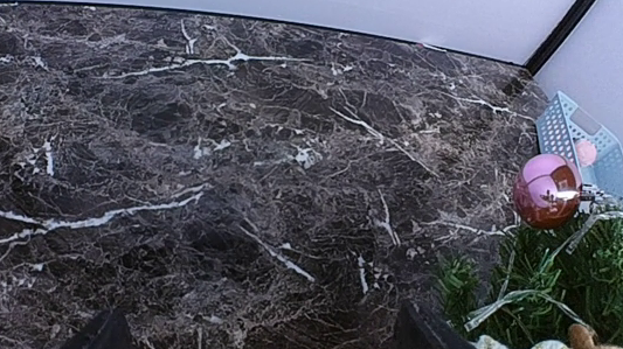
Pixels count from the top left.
> how far is the pink bauble at (548,183) off the gripper centerline, left or right?
Right by 17.0 cm.
> What's the approach distance from the fingertips to the pink bauble at (548,183)?
Approx. 9.7 cm.
